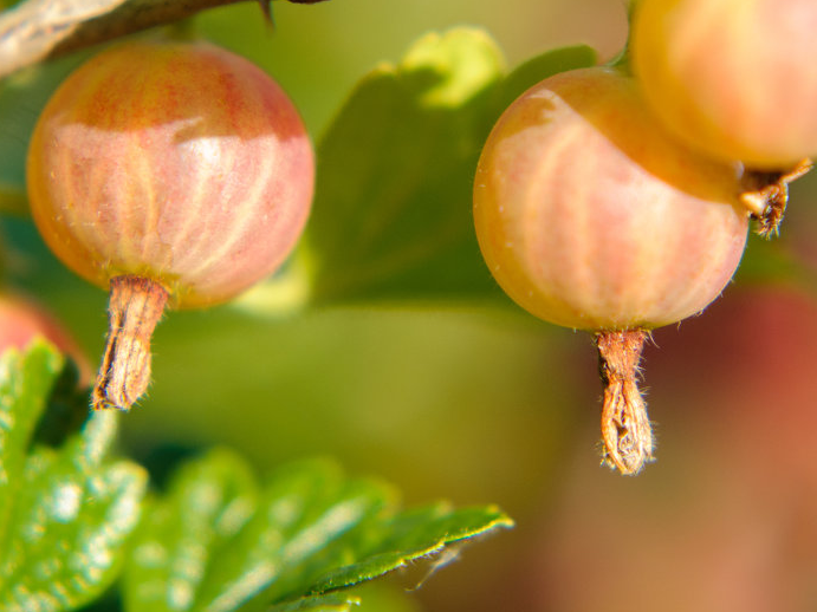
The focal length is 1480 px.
1. closer one? point (x=376, y=122) / the ripe gooseberry near (x=604, y=227)
ripe gooseberry near (x=604, y=227)
2. Find the depth of point (x=692, y=278). [cm]
8
3. point (x=413, y=162) further than 20 cm from cam
True or false?
False.
4. How far would I have to move to get from the ripe gooseberry near (x=604, y=227) to point (x=348, y=497) in a straight line (cm)?
4
5. Would point (x=348, y=497) be more than 20 cm from the camera in this shot? True or false?
False.
